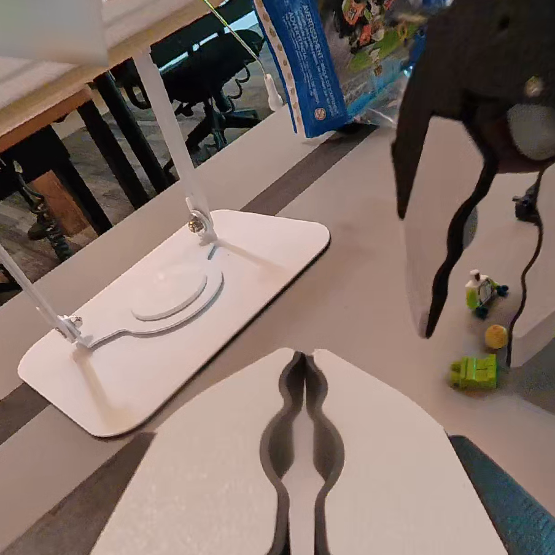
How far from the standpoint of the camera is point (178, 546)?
66 mm

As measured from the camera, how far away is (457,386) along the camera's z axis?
23.1 centimetres

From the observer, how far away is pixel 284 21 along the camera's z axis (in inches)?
19.84

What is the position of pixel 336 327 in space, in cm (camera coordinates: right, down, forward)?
(3.7, 3.4, 30.0)

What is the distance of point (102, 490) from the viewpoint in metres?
0.08

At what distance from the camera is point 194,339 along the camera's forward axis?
33.7 centimetres

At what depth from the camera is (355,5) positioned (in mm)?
511

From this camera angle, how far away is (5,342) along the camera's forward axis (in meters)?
0.44

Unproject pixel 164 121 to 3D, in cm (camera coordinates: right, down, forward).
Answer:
(-7.7, -10.0, 38.8)

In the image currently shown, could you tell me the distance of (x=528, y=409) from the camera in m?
0.21

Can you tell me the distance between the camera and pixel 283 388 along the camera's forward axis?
0.354 feet
